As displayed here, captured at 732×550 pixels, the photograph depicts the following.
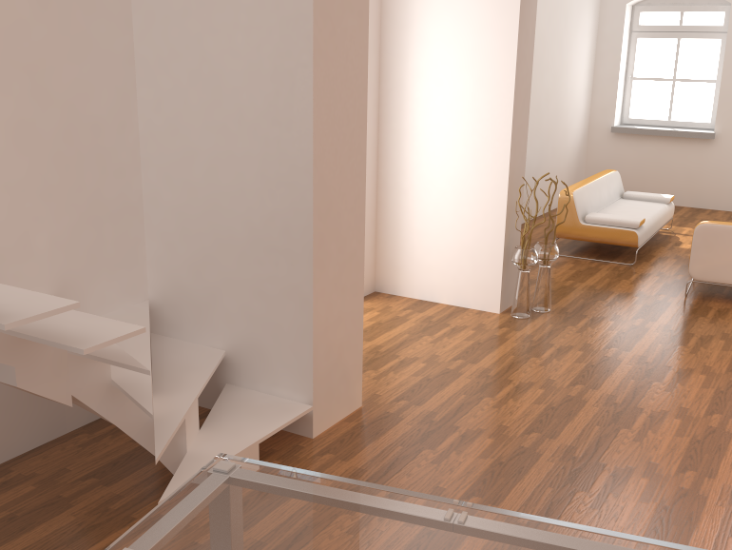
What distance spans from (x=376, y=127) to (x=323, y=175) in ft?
8.91

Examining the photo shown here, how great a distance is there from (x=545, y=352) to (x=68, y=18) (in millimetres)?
3575

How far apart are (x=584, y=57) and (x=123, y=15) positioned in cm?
810

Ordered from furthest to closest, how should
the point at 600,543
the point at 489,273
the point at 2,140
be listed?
the point at 489,273, the point at 2,140, the point at 600,543

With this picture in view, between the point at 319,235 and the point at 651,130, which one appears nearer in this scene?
the point at 319,235

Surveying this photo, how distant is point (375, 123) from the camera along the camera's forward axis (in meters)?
6.70

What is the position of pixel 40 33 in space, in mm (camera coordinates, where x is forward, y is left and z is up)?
(3935, 1500, 1109)

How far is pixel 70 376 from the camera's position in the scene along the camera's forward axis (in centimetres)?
350

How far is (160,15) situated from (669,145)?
28.5 ft

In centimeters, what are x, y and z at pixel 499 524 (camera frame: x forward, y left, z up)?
(224, -36, -67)

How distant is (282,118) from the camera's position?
13.3 feet

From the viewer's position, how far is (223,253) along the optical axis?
4429 millimetres

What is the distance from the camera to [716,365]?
5540 millimetres

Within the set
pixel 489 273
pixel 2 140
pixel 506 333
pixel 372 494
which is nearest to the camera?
pixel 372 494

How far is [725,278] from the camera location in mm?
6887

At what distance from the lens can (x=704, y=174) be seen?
11176 millimetres

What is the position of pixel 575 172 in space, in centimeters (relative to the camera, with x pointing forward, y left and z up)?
(1161, -288, 140)

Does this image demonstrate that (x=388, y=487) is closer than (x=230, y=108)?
Yes

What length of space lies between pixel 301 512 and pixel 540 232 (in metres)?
7.67

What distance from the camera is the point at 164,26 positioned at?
169 inches

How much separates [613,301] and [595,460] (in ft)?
9.77

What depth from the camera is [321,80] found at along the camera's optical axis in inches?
157

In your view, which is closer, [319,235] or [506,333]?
[319,235]
